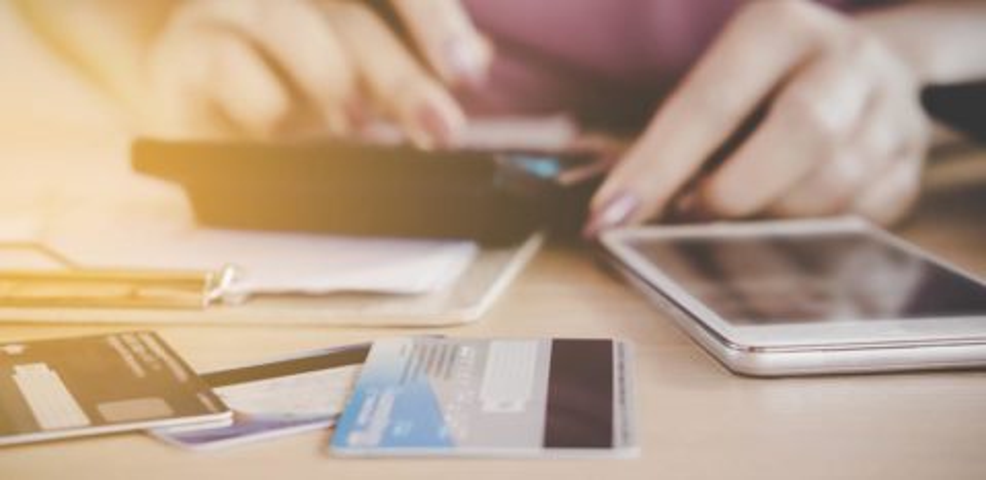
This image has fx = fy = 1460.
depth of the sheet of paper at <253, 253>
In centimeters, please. 37.4
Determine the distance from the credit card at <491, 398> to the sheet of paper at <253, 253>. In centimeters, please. 11.2
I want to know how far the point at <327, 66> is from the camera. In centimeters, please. 46.6
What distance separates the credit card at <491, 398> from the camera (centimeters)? 28.4
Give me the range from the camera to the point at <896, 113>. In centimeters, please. 41.8
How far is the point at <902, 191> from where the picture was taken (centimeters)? 41.5
